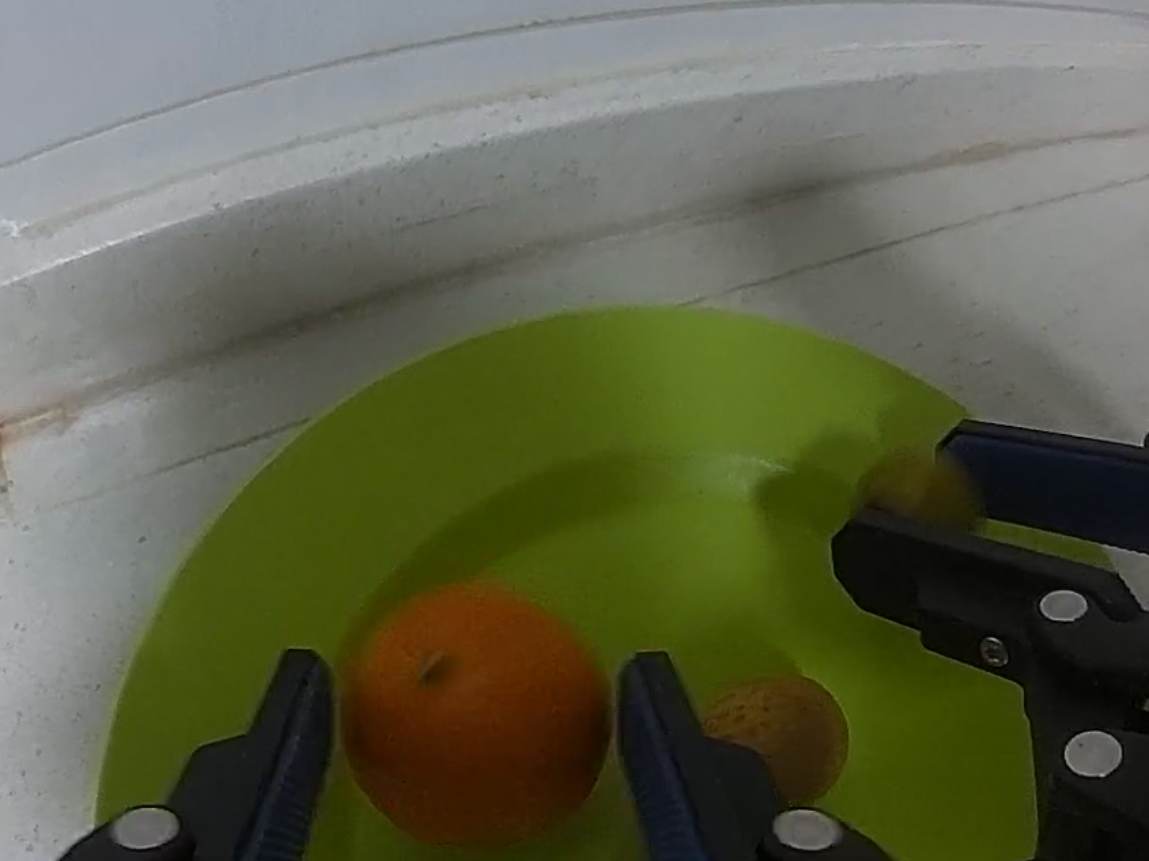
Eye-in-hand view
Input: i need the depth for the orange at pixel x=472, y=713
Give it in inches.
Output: 4.1
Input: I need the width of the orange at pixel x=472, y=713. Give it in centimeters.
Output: 3.6
